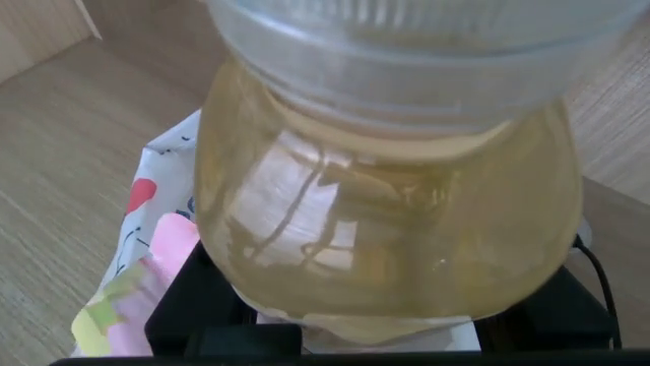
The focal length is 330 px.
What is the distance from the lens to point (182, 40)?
462 mm

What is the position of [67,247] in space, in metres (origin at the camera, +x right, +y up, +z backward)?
(-0.210, -0.053, -0.270)

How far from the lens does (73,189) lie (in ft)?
0.99

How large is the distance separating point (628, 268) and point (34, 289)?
529 mm

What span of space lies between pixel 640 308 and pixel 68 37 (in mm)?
663

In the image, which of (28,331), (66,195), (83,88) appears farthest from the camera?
(83,88)

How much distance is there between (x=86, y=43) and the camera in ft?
1.34

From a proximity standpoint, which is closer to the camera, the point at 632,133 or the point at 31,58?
the point at 632,133

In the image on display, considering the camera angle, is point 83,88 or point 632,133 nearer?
point 632,133

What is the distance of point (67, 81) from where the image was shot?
0.39m

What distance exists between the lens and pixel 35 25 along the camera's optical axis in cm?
35.7

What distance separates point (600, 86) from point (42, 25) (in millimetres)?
557

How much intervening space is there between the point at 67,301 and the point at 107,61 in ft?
1.00

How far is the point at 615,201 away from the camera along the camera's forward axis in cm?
32.3

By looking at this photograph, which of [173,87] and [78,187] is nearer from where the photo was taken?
[78,187]

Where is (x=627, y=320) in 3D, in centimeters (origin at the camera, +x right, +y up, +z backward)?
(27.0, -12.2, -29.3)

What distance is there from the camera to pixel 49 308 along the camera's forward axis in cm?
24.2

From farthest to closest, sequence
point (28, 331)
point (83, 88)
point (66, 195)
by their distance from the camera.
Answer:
point (83, 88) → point (66, 195) → point (28, 331)

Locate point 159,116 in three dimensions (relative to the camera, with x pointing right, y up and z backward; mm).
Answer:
(-183, 75, -369)

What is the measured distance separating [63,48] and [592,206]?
0.62 m

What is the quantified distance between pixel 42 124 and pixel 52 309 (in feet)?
0.69

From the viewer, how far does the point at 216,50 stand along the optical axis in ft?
1.50

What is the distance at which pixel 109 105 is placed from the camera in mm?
371
